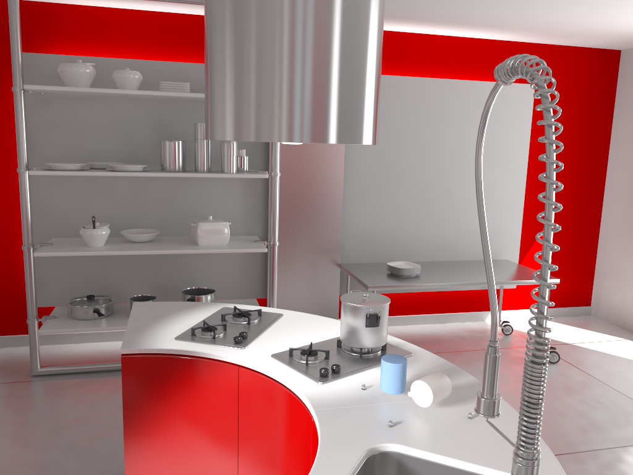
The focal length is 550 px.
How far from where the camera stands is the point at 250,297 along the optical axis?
4415 mm

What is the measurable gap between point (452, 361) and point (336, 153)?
6.11 feet

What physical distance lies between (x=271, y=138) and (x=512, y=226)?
3663 mm

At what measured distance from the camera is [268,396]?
74.4 inches

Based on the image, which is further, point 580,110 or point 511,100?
point 580,110

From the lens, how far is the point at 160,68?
3.96 m

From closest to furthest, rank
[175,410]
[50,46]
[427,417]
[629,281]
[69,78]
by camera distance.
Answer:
[427,417] → [175,410] → [69,78] → [50,46] → [629,281]

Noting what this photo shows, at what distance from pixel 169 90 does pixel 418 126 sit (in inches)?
79.5

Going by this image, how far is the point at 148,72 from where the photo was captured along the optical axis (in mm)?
3945

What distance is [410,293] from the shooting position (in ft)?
16.7

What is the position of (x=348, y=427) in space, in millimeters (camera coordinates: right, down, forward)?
(88, 525, 1518)

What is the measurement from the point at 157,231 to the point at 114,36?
1525 millimetres

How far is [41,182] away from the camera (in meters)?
3.90

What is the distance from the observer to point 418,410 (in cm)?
162

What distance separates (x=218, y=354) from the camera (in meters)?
2.01

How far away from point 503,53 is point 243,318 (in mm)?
3790

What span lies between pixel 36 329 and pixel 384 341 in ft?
9.10

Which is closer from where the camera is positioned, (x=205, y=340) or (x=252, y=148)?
(x=205, y=340)

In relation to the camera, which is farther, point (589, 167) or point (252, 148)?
point (589, 167)

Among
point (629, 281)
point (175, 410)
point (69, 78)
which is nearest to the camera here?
point (175, 410)

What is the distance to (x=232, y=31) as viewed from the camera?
5.75ft

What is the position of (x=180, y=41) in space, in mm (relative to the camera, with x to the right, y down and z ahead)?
(-1049, -1513, 4238)

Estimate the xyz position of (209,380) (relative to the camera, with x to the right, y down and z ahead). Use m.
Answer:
(-0.40, 0.53, 2.04)
